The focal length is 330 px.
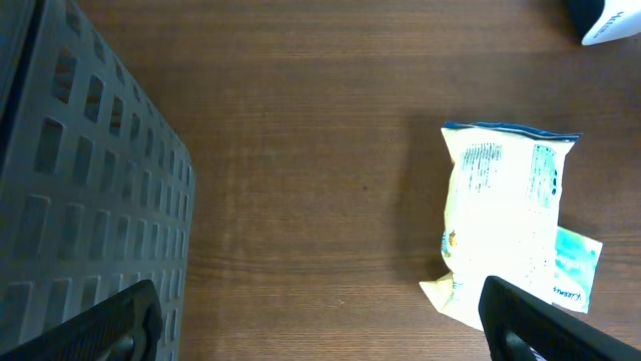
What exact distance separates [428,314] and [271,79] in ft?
1.103

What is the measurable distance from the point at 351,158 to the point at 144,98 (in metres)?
0.228

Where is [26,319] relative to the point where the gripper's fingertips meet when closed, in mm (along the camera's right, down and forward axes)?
(-124, 24, 41)

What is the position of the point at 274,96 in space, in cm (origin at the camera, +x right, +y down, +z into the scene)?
(-6.1, -10.8, 41.6)

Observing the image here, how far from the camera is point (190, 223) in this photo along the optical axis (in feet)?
1.238

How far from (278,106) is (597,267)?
406mm

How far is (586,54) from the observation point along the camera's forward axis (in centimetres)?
41.3

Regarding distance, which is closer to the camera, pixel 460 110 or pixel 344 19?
pixel 460 110

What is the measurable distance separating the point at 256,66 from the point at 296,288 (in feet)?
0.932

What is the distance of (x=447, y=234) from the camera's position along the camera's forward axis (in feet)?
1.044

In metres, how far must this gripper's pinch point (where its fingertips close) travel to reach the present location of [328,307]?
0.277

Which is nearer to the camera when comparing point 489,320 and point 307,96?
point 489,320

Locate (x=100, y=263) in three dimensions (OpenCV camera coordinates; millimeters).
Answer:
(-131, 48, 190)

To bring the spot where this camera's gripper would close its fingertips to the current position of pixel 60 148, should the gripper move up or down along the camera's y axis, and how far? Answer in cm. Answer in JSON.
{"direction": "up", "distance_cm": 4.9}

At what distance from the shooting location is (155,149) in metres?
0.260

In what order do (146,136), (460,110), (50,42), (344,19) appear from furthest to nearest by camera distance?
(344,19)
(460,110)
(146,136)
(50,42)

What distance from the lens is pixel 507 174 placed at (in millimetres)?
319

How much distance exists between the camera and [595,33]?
0.394m

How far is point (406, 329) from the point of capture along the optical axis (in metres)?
0.344

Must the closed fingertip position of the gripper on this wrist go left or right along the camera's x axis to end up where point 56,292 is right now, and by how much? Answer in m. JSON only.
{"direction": "left", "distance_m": 0.126}

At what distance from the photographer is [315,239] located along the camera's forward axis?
1.215 ft

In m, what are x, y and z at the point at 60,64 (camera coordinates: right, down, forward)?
(-0.122, -0.055, 0.150)

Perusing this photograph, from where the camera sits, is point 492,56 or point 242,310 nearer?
point 242,310

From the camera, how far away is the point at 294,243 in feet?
1.215

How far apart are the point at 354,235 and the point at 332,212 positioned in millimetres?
36

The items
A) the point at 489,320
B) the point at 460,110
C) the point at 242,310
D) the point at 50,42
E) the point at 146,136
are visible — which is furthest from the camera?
the point at 460,110

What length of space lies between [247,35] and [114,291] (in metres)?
0.358
